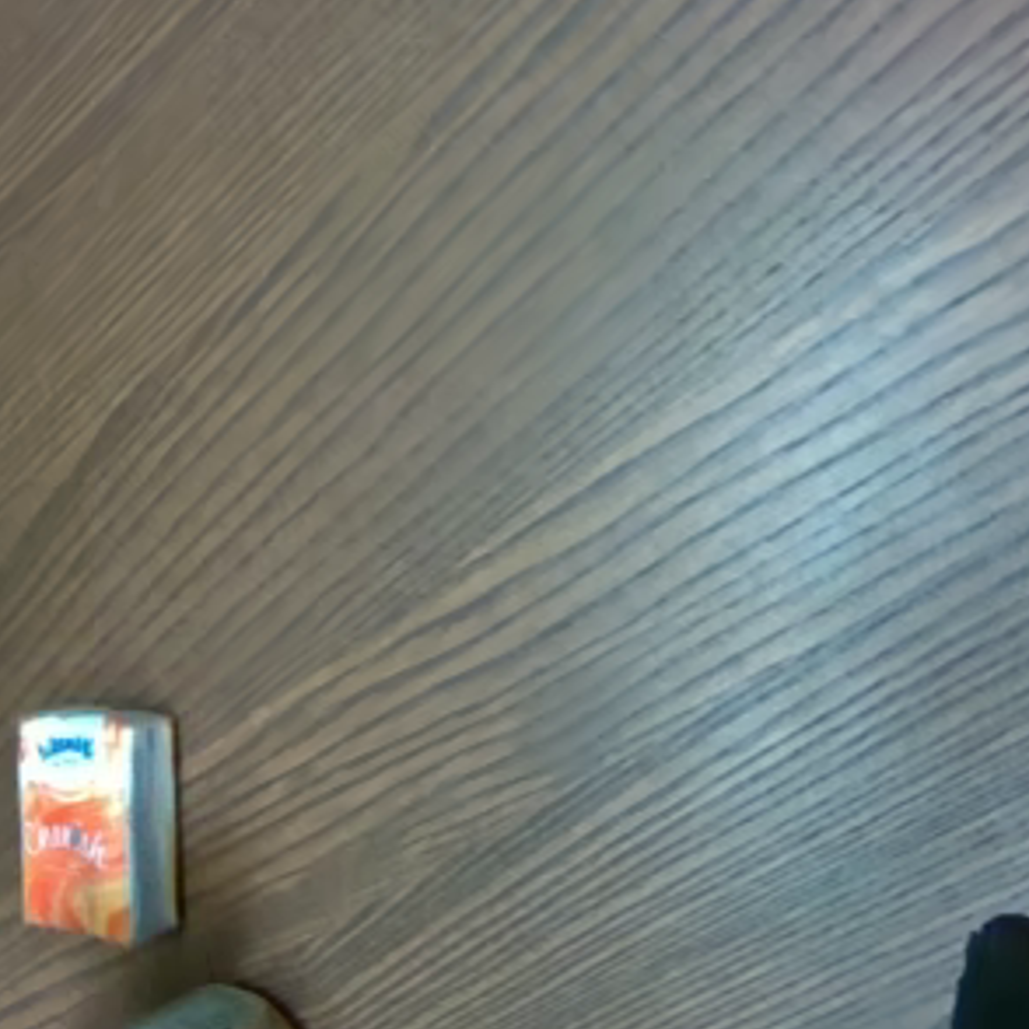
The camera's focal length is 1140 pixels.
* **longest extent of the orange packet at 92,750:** 7.6 centimetres
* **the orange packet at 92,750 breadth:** 5.4 centimetres
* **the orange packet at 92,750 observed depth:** 38.2 centimetres
